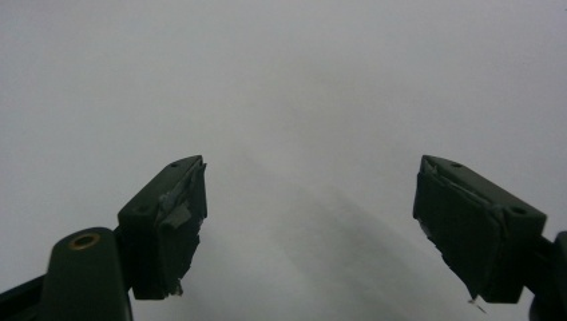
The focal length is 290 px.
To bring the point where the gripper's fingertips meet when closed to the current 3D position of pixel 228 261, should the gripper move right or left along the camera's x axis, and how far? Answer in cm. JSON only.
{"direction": "left", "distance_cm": 3.3}

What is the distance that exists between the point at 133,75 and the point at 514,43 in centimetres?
23.4

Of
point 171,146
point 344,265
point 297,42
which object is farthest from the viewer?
point 297,42

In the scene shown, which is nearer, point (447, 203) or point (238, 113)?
point (447, 203)

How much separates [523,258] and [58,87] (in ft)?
0.780

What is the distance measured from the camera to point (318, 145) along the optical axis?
5.94 inches

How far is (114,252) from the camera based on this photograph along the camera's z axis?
0.197 feet

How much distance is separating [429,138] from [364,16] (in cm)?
9.7

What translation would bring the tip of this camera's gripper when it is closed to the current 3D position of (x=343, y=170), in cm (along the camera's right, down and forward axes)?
(2.1, -0.1, 3.1)

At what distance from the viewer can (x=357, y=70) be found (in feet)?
0.564

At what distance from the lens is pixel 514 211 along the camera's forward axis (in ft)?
0.204

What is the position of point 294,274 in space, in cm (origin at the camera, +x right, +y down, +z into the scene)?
(0.5, 4.9, 12.4)

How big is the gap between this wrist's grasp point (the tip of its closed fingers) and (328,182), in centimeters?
3.2

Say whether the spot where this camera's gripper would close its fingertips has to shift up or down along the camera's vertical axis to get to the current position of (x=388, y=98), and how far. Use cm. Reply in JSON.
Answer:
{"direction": "up", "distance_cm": 4.1}

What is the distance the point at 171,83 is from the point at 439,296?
6.95 inches

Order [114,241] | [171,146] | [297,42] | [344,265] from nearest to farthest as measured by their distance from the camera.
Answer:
[114,241], [344,265], [171,146], [297,42]

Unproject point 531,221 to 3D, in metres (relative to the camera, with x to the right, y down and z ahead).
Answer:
(0.052, 0.013, 0.060)

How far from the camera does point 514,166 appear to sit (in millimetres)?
139

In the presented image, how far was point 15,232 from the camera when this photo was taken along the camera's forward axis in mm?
141

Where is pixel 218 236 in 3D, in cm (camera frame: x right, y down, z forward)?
(-2.9, 3.5, 13.3)

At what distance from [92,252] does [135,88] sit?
14.2cm

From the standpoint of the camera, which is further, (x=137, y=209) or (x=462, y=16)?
(x=462, y=16)

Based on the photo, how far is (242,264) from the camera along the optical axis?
0.416ft

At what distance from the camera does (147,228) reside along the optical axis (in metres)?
0.064

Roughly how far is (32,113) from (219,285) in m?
0.157

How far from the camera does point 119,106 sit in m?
0.172

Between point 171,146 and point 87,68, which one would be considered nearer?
point 171,146
